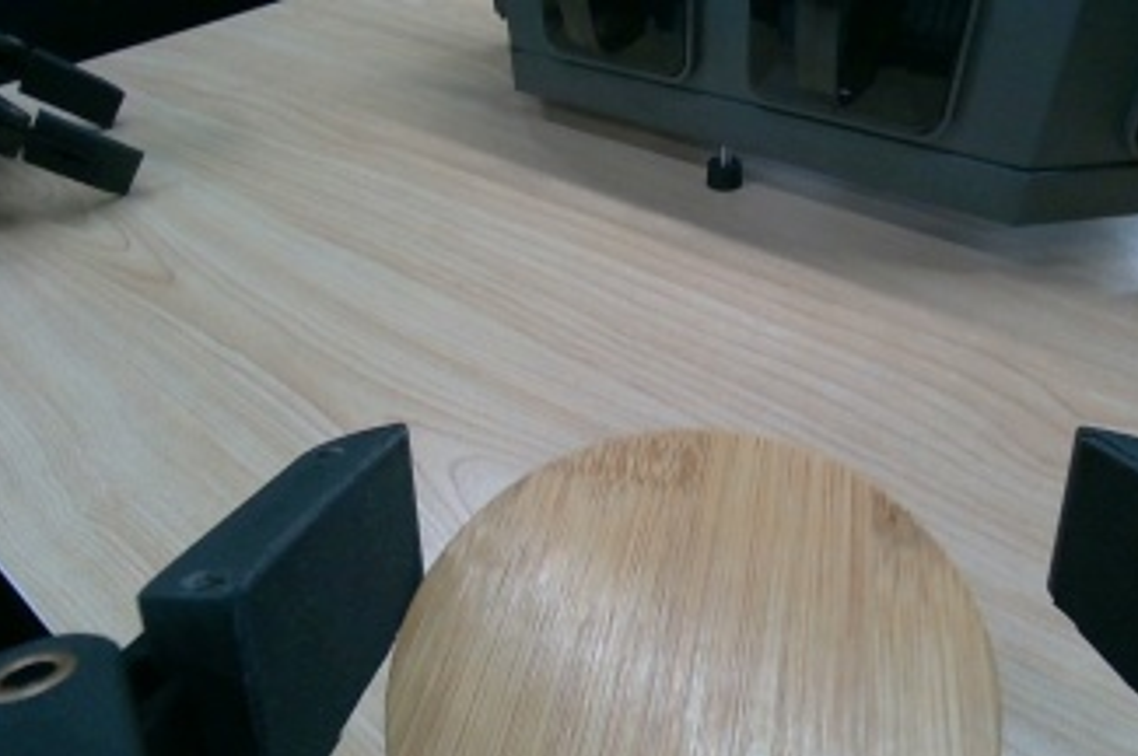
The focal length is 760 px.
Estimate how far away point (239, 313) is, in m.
0.28
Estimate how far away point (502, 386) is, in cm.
24.7
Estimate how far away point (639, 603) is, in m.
0.09
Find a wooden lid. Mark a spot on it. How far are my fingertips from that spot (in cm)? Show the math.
Where the fingertips would meet: pixel (726, 477), depth ~ 11.2 cm
Wooden lid: pixel (691, 666), depth ~ 8.7 cm
Ahead = object depth - fingertip depth = 8.7 - 11.2 = -2.5 cm
Right of the fingertips ~ -0.6 cm
Down from the fingertips ~ 2.0 cm
Total distance = sqrt(ahead**2 + right**2 + down**2) = sqrt((-2.5)**2 + (-0.6)**2 + 2.0**2) = 3.3 cm
